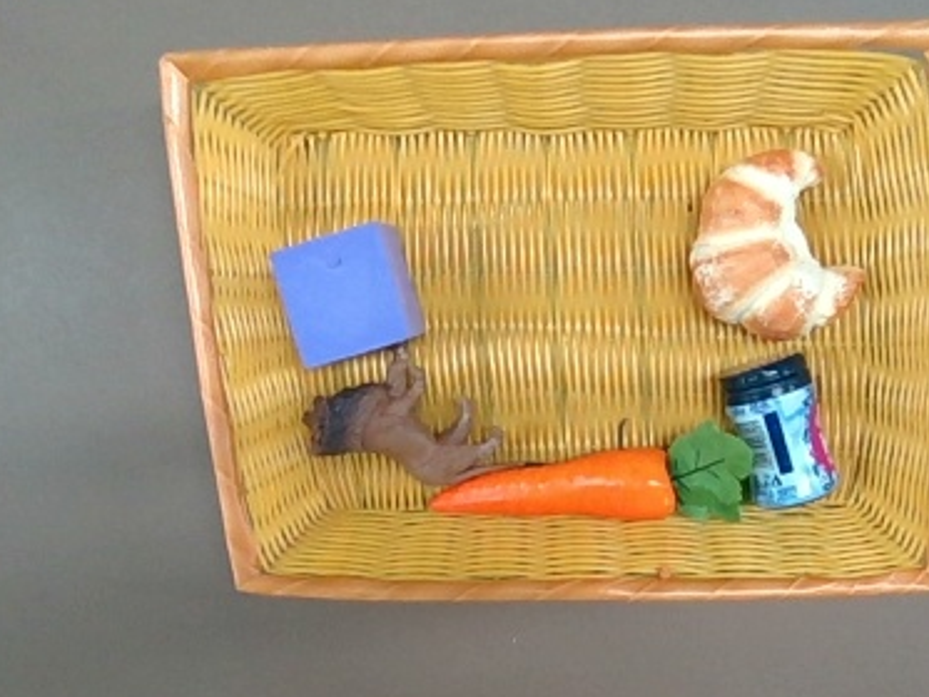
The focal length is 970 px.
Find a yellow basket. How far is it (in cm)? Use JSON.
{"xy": [541, 163], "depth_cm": 53.0}
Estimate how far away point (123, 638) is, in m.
0.601
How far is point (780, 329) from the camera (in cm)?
50.7
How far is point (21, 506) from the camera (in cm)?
59.0
